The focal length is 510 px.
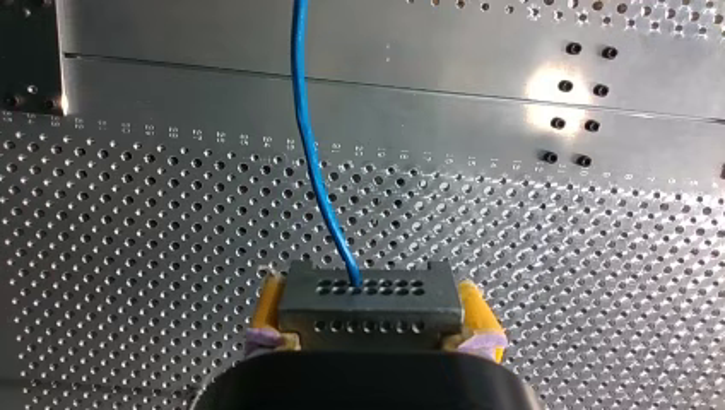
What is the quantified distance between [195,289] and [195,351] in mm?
66

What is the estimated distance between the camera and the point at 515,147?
0.449 meters

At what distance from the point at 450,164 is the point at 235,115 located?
0.626 feet

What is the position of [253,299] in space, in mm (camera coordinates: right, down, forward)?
(-106, 77, 494)

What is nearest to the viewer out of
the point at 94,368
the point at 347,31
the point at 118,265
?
the point at 347,31

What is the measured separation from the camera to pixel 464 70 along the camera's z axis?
42.8cm

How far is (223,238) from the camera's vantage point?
47.3cm

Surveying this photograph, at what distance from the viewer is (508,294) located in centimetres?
49.3

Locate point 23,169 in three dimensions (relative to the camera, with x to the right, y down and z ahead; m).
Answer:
(-0.299, -0.043, 0.452)

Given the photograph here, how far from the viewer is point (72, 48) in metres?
0.421

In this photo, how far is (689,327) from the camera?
505 mm

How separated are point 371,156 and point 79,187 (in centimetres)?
26.0

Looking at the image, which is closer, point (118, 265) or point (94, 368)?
point (118, 265)

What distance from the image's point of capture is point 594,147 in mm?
449

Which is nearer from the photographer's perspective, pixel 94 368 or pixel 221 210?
pixel 221 210

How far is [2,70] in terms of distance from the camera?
422 mm

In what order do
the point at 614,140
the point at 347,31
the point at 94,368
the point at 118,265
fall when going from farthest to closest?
the point at 94,368 > the point at 118,265 > the point at 614,140 > the point at 347,31

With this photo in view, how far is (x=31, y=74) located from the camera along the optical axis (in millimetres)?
423

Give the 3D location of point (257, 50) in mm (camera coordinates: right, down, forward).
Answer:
(-88, -138, 422)

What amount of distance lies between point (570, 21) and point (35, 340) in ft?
1.864

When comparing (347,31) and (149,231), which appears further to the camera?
(149,231)

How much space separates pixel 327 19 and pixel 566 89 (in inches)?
8.10

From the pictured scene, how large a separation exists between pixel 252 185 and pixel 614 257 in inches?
13.38
